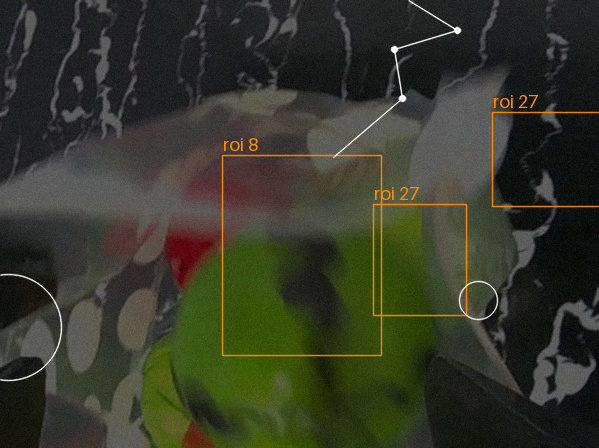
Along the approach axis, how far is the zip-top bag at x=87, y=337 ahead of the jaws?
Around 6.4 inches to go.
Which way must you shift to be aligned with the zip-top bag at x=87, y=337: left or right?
I'm going with left.
